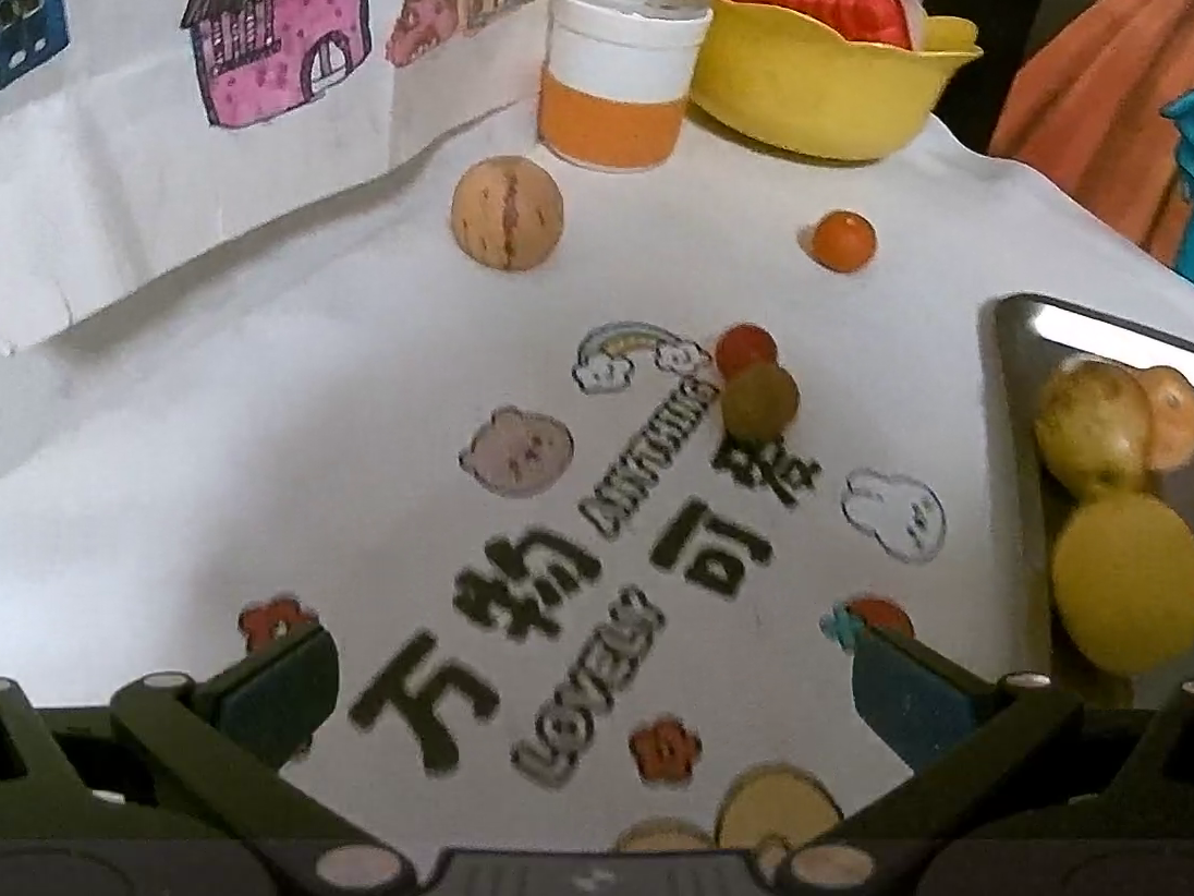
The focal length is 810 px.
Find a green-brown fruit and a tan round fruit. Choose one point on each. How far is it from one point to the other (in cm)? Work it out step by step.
Green-brown fruit: at (759, 400), depth ≈ 27.2 cm
Tan round fruit: at (506, 215), depth ≈ 31.7 cm
Offset in the image plane ≈ 12.0 cm
Depth offset = 31.7 - 27.2 = 4.5 cm
Total distance = √(offset in the image plane² + depth offset²) = √(12.0² + 4.5²) = 12.8 cm
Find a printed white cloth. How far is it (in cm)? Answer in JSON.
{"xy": [177, 509], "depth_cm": 22.2}
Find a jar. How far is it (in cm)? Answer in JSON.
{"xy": [623, 79], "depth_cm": 37.8}
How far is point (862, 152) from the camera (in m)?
0.454
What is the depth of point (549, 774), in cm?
18.7
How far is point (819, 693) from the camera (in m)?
0.212
